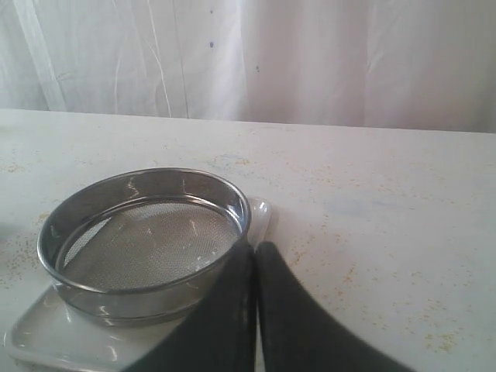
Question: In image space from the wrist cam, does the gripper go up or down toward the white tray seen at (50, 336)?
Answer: down

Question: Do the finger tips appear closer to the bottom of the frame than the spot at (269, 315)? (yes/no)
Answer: No

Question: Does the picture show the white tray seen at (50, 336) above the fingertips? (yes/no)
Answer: No

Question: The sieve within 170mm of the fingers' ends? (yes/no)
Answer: No

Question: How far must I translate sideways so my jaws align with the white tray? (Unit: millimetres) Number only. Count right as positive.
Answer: -168

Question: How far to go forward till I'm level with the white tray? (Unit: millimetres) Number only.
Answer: 160

